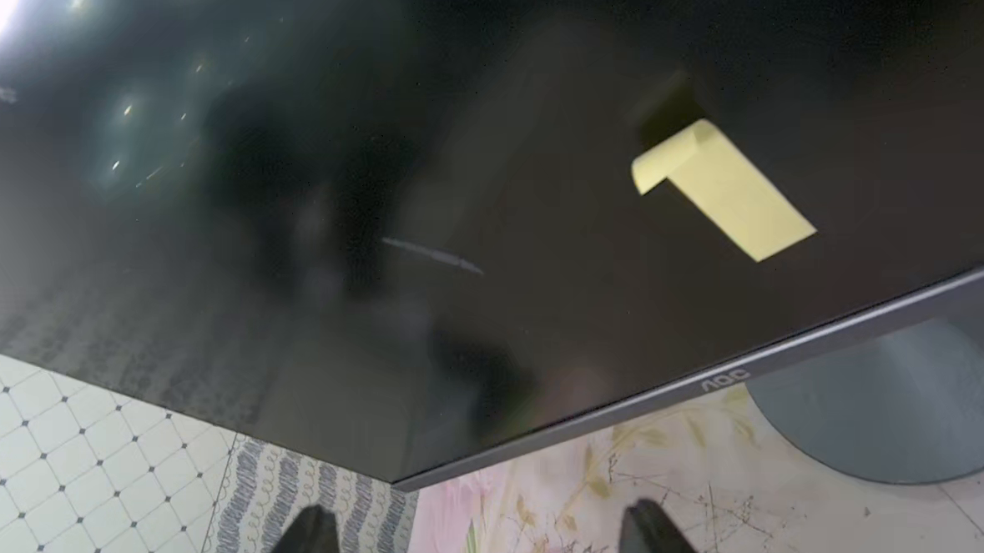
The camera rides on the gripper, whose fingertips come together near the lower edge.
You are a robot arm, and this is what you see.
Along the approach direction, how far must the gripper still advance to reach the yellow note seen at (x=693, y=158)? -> roughly 0.08 m
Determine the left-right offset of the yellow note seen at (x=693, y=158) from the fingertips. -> right by 0.06 m
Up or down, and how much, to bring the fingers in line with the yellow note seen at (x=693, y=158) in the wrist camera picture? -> up by 0.03 m
